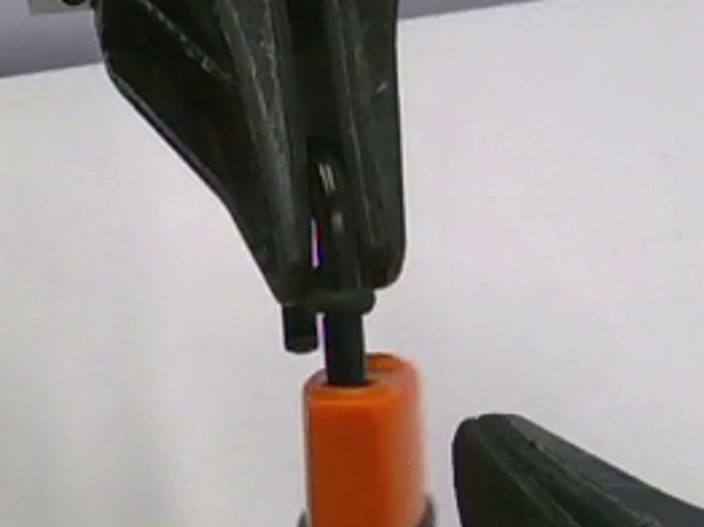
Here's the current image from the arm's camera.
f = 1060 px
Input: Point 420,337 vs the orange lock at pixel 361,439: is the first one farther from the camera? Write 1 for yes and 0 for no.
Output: 1
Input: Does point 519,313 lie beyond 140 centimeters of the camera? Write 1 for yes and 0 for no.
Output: 0
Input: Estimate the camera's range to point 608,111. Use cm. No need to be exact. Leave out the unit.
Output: 72
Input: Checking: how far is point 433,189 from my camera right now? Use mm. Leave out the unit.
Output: 660
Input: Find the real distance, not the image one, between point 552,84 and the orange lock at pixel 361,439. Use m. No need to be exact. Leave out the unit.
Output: 0.61
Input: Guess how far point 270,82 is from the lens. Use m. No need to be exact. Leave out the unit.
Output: 0.17
